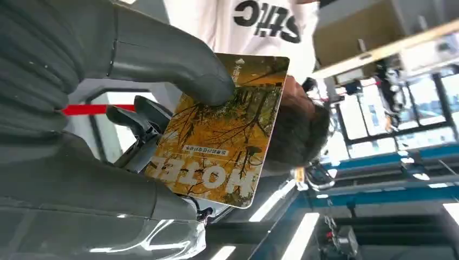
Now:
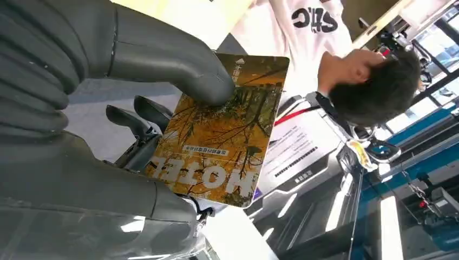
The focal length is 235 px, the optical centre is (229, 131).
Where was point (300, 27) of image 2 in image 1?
[240, 25]
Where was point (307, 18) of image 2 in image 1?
[254, 16]
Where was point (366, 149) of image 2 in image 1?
[305, 169]
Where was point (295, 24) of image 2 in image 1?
[235, 18]
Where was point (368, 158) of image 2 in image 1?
[303, 178]
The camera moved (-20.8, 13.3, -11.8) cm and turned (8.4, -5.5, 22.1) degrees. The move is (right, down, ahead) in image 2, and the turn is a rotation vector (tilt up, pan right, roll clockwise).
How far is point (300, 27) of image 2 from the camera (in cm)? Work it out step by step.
In image 1: (240, 25)
Lens distortion: small
Without the rotation = (240, 25) rotated by (-8.4, 5.5, -22.1) degrees = (229, 63)
Parallax in x = 229 - 300 = -71 px
Pixels from centre = 229 - 229 = 0 px
Depth = (focal length * move right - pixels from centre * move ahead) / parallax = (235 * (-20.8) - 0 * (-11.8)) / (-71) = (-4888 - 0) / (-71) = -4888 / (-71) = 68.8 cm
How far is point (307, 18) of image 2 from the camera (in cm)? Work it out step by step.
In image 1: (254, 16)
Lens distortion: small
Without the rotation = (254, 16) rotated by (-8.4, 5.5, -22.1) degrees = (238, 50)
Parallax in x = 238 - 307 = -69 px
Pixels from centre = 238 - 229 = 9 px
Depth = (focal length * move right - pixels from centre * move ahead) / parallax = (235 * (-20.8) - 9 * (-11.8)) / (-69) = (-4888 - (-106.2)) / (-69) = -4781.8 / (-69) = 69.3 cm
